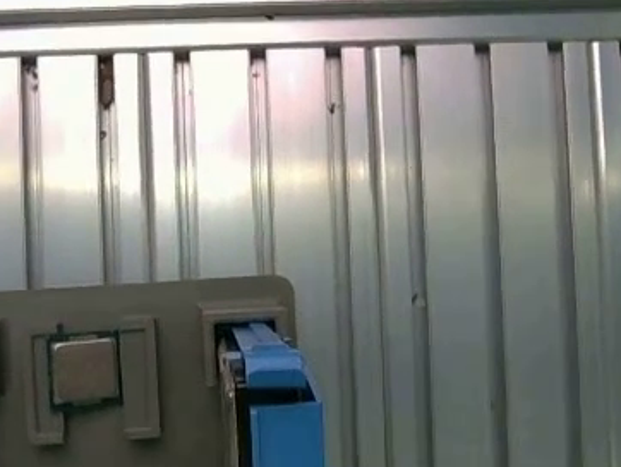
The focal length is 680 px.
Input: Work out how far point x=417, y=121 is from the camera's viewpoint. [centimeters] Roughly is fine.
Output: roughly 37 cm
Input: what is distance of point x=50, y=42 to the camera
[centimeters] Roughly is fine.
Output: roughly 34 cm
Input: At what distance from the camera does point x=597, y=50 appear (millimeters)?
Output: roughly 387 mm
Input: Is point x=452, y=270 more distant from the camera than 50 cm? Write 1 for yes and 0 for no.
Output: 0
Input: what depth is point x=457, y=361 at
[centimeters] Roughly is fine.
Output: roughly 37 cm
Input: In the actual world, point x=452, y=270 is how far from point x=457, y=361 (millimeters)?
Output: roughly 48 mm
